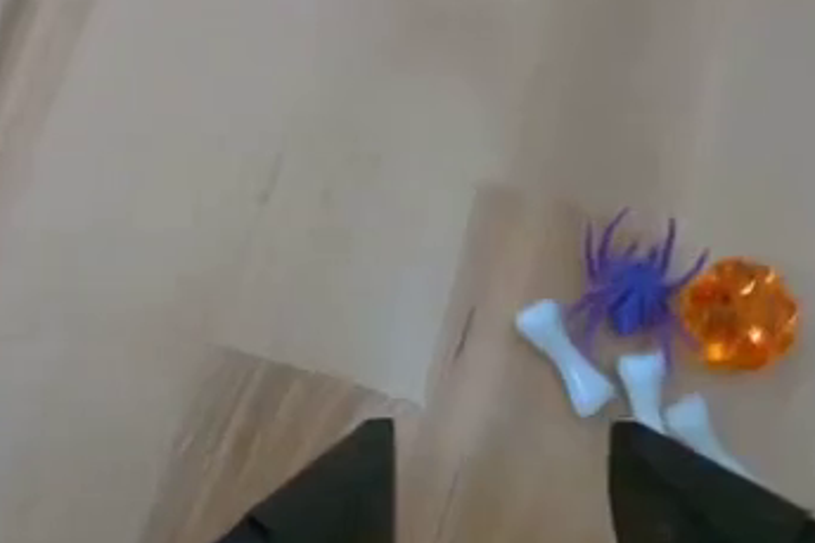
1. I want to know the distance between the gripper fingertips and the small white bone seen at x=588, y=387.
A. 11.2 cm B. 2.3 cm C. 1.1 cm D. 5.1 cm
D
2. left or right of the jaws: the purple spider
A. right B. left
A
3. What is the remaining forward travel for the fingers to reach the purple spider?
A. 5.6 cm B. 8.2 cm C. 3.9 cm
A
